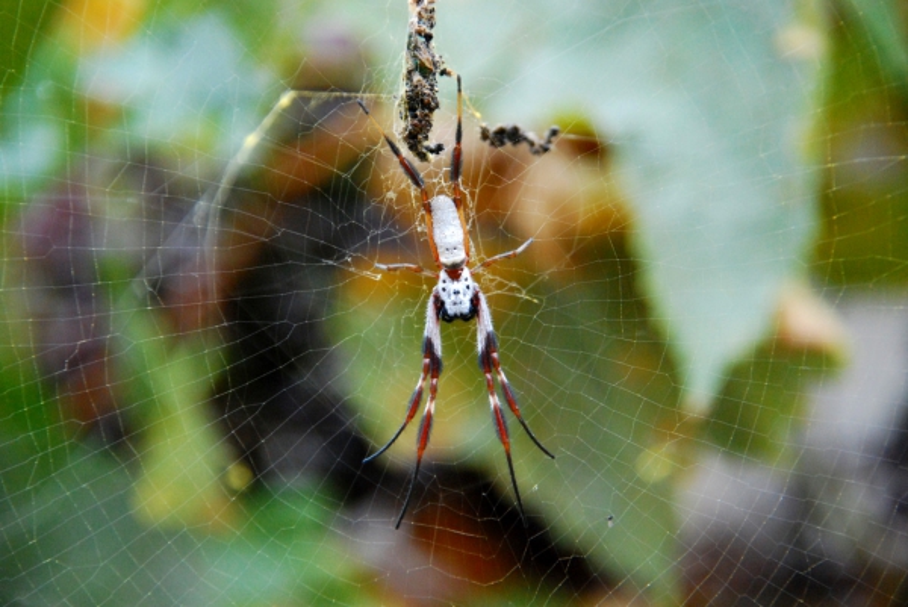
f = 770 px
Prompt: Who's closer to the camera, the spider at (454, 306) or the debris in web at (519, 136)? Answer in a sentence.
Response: For the spider at (454, 306) versus the debris in web at (519, 136), closer to the camera is the debris in web.

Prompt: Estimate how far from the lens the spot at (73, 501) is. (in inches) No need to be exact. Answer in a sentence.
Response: Along the camera's viewing axis, the spot at (73, 501) is 5 inches out.

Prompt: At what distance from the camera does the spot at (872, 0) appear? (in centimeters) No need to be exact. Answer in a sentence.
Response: Measured from the camera, the spot at (872, 0) is 12 centimeters away.

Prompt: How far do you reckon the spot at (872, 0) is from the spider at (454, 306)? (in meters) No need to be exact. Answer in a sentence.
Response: The spot at (872, 0) and the spider at (454, 306) are 0.09 meters apart.

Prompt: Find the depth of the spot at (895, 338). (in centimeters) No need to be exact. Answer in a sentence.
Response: The spot at (895, 338) lies at roughly 14 centimeters from the camera.

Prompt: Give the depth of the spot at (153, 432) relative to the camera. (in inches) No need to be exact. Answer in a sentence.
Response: From the lens, the spot at (153, 432) is about 5 inches away.

